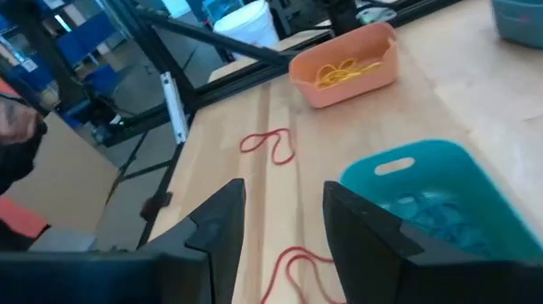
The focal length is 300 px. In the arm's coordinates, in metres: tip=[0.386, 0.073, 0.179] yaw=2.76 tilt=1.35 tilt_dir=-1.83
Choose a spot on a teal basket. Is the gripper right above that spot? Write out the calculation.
Teal basket: at (424, 180)
Where the gripper would land: below the picture
Gap right in the picture ≈ 0.072 m
Gap up in the picture ≈ 0.122 m
Picture right, in the arm's axes = (cos(yaw), sin(yaw)) = (cos(2.76), sin(2.76)) = (-0.928, 0.372)
Picture up, in the arm's axes = (-sin(yaw), cos(yaw)) = (-0.372, -0.928)
Move = gap right × picture right + gap up × picture up = 0.072 × (-0.928, 0.372) + 0.122 × (-0.372, -0.928) = (-0.112, -0.086) m
New position = tip + move = (0.386, 0.073) + (-0.112, -0.086) = (0.274, -0.013) m
Distance to move = √((-0.112)² + (-0.086)²) = 0.141 m
Lined up (within 0.02 m)? 0.141 ≥ 0.02, so no
